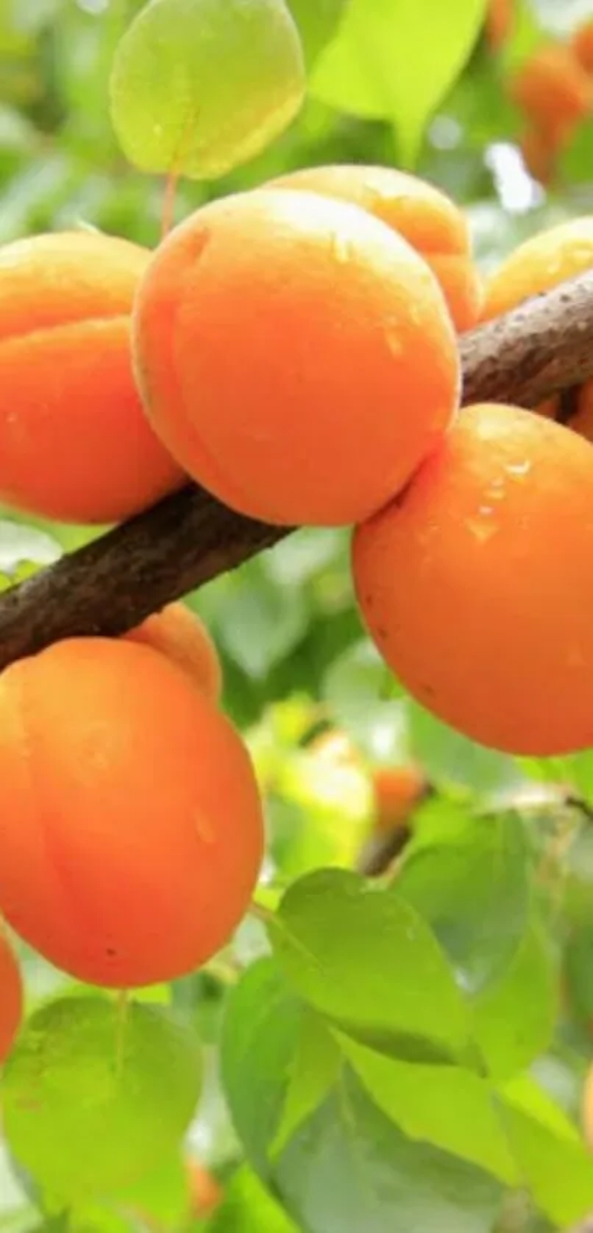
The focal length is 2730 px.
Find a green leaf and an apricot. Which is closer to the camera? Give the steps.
Green leaf: at (259, 1055), depth ~ 45.8 cm
Apricot: at (295, 356), depth ~ 36.1 cm
Compare the depths: 36.1 < 45.8
Answer: apricot
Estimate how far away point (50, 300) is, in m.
0.389
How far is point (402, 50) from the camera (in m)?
0.455
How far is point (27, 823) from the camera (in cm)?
37.9
